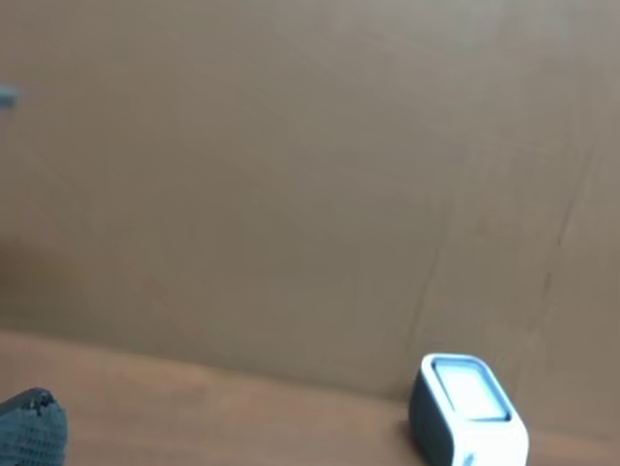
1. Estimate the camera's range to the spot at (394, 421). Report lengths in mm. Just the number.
612
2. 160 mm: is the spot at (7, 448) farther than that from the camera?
no
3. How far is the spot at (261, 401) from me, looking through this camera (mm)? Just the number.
604
